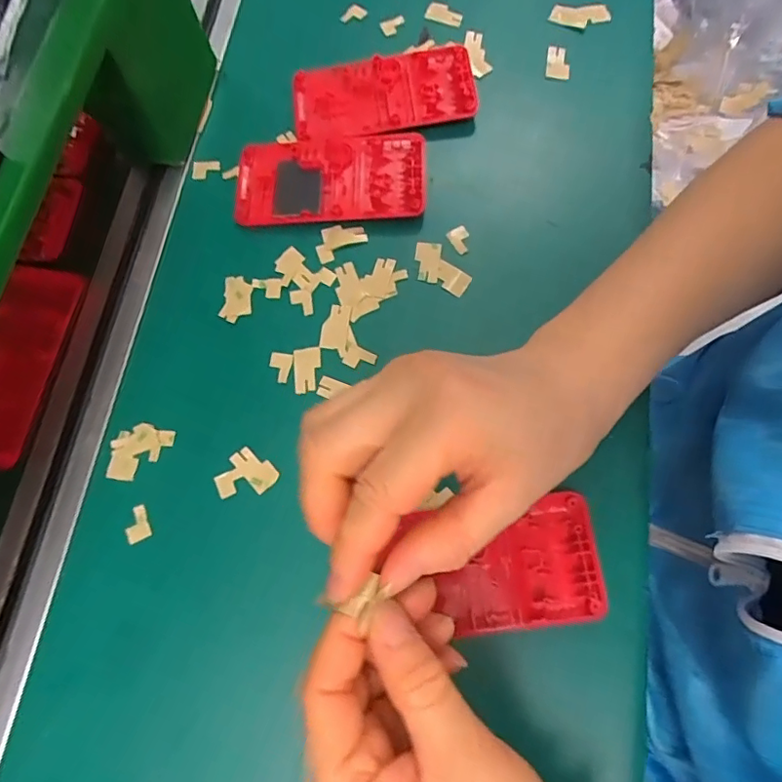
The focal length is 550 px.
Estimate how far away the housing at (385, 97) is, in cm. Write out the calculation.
Edges: (293, 109), (475, 80)
Real span ~ 12.5 cm
Apparent span = sqrt((475 - 293)**2 + (109 - 80)**2) = 184 px
Depth = focal length * real span / apparent span = 550 * 12.5 / 184 = 37.4 cm
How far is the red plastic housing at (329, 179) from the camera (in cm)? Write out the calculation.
Edges: (237, 186), (427, 175)
Real span ~ 12.2 cm
Apparent span = sqrt((427 - 237)**2 + (186 - 175)**2) = 190 px
Depth = focal length * real span / apparent span = 550 * 12.2 / 190 = 35.3 cm
